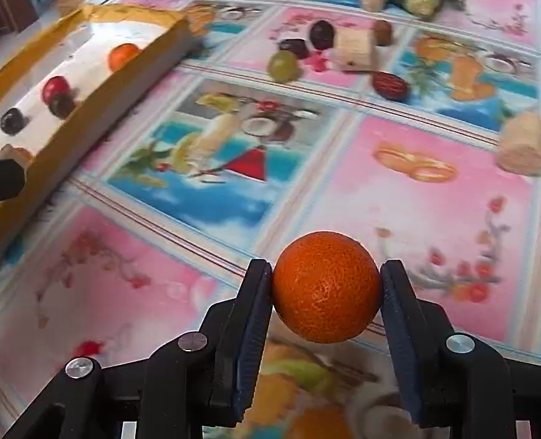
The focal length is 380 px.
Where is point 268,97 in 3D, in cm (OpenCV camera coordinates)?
(-0.3, -9.2, 28.0)

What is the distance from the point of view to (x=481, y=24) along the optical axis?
0.311m

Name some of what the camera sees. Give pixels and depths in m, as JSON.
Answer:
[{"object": "green grape", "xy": [282, 65], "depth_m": 0.277}, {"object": "orange", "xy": [326, 294], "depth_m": 0.106}]

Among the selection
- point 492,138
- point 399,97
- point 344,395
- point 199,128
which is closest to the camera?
point 344,395

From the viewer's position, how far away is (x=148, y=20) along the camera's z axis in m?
0.349

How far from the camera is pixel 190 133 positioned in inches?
10.74

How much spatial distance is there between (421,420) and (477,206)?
16.4cm

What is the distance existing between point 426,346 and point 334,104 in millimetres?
217

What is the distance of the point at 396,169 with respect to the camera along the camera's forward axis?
22.2 centimetres

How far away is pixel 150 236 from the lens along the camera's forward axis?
0.735 ft

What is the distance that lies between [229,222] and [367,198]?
0.080 m

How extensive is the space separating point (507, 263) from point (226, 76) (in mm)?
256

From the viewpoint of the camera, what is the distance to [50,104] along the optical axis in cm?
30.7

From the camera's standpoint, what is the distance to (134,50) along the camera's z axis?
0.321m

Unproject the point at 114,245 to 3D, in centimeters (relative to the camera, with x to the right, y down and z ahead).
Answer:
(-9.7, 1.8, 22.4)

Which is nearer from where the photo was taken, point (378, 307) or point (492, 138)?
point (378, 307)

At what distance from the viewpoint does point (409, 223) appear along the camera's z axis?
0.199 metres

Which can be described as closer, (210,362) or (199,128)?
(210,362)
